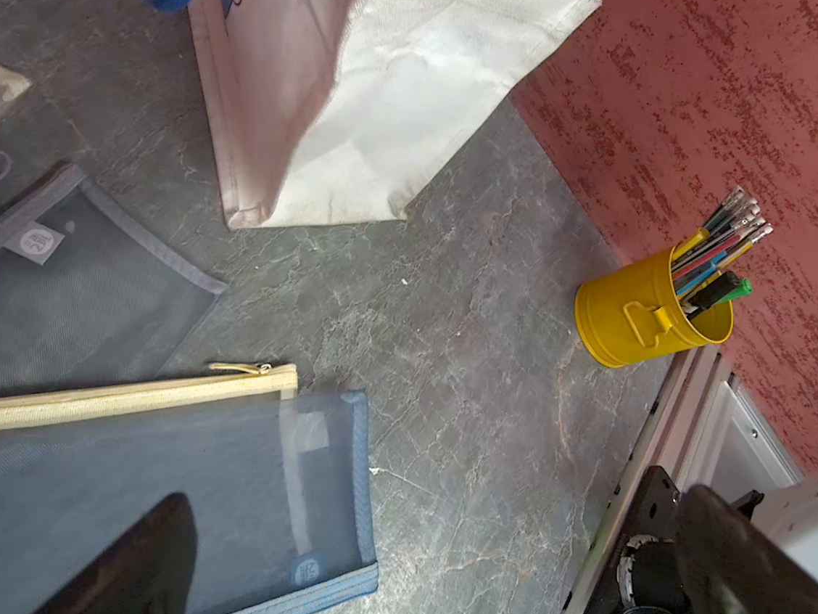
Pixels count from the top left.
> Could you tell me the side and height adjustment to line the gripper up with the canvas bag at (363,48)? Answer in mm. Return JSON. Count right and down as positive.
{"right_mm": -35, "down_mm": -58}
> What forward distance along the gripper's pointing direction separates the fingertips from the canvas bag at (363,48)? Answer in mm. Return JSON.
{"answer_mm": 181}
